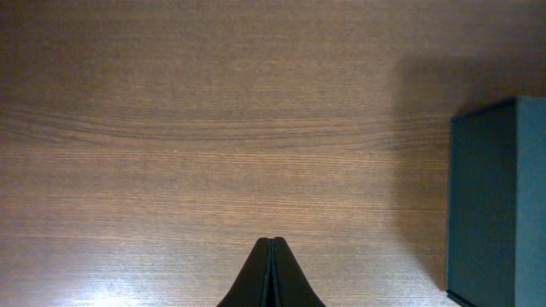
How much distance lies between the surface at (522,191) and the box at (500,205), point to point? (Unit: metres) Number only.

0.019

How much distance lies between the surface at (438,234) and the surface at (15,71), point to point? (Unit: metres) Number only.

0.493

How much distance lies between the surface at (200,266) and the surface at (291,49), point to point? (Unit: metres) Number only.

0.251

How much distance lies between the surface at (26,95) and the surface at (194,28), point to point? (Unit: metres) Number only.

0.201

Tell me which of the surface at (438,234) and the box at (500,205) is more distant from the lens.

surface at (438,234)

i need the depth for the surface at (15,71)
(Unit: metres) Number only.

0.308

